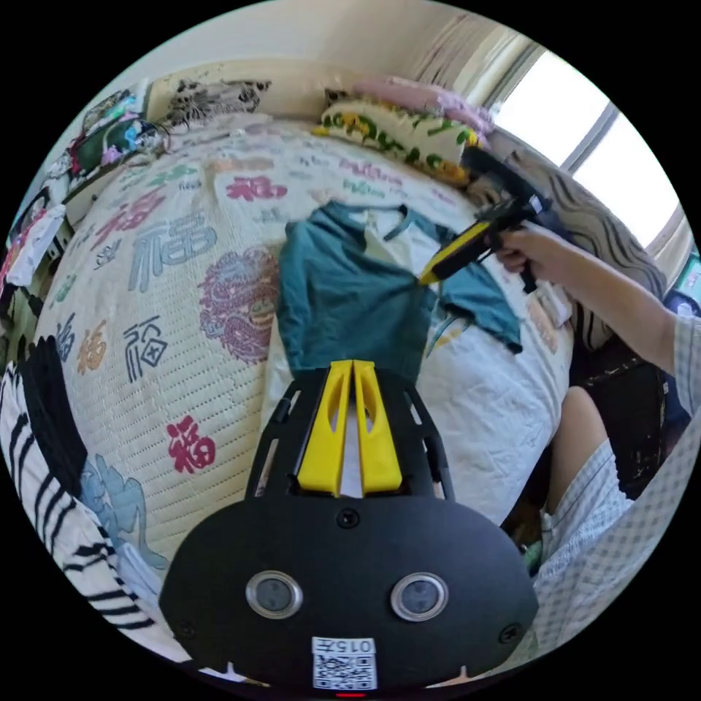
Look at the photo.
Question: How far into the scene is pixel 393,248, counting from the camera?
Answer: Depth: 34.9 centimeters.

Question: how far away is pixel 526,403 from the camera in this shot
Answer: It's roughly 30.2 centimeters from the lens.

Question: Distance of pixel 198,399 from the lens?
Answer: Approximately 17.1 centimeters.

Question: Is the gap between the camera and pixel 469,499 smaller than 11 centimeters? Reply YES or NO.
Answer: NO

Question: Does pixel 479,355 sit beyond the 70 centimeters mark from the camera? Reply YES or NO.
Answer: NO

